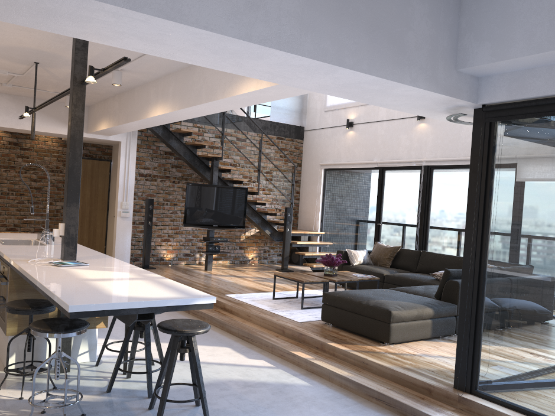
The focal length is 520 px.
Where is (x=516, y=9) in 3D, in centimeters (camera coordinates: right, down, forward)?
(144, -120, 317)

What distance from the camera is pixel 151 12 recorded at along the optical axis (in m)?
2.29

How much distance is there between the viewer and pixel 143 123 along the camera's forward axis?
7.07m

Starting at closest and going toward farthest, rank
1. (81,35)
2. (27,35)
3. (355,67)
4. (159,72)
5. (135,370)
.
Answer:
1. (81,35)
2. (355,67)
3. (135,370)
4. (27,35)
5. (159,72)

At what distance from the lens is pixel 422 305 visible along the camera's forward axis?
204 inches

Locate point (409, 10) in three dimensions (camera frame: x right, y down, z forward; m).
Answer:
(0.80, -1.21, 3.22)

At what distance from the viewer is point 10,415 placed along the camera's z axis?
3358mm

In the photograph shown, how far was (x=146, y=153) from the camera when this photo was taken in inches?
367

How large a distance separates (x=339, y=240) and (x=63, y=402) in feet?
24.7

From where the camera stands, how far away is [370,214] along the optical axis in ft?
31.7

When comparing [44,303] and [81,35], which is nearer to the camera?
[81,35]

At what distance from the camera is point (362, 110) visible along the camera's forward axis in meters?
9.90

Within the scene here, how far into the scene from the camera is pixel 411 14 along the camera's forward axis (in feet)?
10.6

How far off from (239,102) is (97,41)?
2.42m

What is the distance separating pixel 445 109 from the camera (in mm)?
3915

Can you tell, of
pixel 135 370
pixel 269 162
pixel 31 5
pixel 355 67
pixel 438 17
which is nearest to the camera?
pixel 31 5

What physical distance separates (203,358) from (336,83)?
2840 mm

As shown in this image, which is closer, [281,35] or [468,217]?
[281,35]

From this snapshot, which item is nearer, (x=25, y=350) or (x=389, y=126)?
(x=25, y=350)

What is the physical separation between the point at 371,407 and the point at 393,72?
95.0 inches

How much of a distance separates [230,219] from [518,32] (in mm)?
6655

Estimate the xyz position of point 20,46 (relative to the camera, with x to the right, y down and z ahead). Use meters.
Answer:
(-2.56, -1.61, 5.25)

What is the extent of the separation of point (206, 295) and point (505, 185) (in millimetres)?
2176
